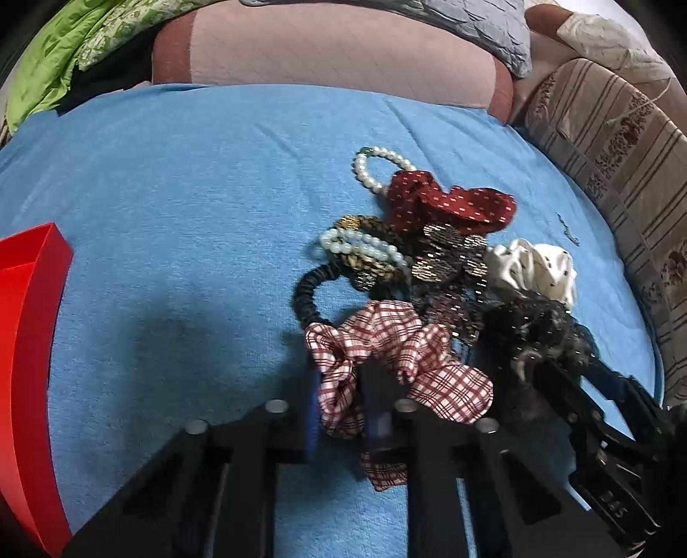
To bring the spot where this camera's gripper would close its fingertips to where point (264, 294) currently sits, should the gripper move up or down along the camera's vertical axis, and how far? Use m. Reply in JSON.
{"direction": "up", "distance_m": 0.031}

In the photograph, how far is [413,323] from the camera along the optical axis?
12.2cm

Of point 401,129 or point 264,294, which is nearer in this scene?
point 264,294

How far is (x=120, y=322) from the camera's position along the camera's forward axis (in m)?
0.111

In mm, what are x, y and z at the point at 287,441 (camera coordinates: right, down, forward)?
(-15, 43, 64)

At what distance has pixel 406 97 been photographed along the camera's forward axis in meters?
0.408

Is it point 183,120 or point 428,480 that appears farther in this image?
point 183,120

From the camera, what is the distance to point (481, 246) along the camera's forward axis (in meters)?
0.129

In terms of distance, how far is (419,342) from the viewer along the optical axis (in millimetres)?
110

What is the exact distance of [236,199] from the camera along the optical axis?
0.173 metres

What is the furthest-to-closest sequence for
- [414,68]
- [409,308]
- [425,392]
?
[414,68] > [409,308] > [425,392]

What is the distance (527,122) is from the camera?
44.0cm

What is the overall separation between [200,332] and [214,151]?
172 mm

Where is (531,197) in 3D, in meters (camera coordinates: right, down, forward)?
(0.257, -0.121, 0.275)

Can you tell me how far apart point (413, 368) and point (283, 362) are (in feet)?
0.204

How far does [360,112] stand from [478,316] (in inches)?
11.79

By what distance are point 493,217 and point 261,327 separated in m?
0.145

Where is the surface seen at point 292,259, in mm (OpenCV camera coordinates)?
(-29, -17, 156)

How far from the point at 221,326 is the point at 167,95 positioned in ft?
1.351

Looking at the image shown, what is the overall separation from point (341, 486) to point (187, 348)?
0.332 feet

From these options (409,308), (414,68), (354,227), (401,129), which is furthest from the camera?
(414,68)

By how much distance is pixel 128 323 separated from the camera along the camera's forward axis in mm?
112

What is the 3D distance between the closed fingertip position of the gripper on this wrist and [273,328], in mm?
37

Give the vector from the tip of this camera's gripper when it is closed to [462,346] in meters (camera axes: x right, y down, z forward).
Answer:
(0.070, -0.001, 0.008)

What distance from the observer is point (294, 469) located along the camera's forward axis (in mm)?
98

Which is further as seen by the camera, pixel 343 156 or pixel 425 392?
pixel 343 156

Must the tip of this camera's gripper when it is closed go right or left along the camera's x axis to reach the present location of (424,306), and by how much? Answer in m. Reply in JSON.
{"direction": "right", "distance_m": 0.044}
